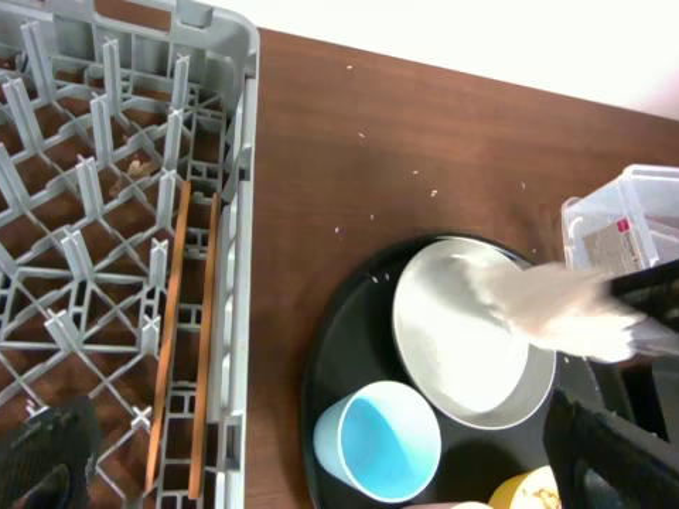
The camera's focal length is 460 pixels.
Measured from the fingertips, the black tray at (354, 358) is 12.8 inches away.
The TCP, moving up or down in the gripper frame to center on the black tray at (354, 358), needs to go 7.6 inches down.
